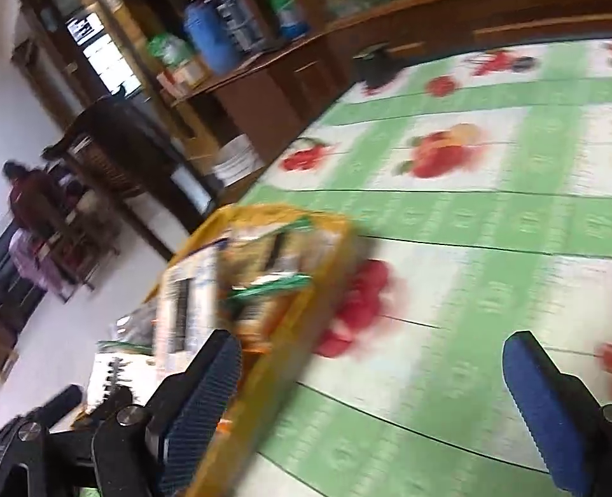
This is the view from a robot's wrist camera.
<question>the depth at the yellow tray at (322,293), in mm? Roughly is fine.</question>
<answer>270</answer>
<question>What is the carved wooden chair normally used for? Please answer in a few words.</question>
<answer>Sitting on</answer>
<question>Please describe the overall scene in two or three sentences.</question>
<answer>The photograph shows an indoor room, tilted and somewhat blurred, with a table covered in a green and white checked cloth bearing red fruit or flower designs. A yellow tray holding various packets stands at the edge of the table, and the two fingers of a gripper are visible in the foreground. In the background there are a dark wooden chair, a wooden counter with assorted items on it, and a person seated at the far left.</answer>
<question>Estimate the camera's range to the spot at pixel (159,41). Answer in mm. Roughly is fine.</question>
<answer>1716</answer>
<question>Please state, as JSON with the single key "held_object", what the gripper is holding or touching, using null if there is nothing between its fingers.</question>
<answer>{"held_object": null}</answer>
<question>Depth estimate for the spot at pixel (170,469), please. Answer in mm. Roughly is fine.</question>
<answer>74</answer>
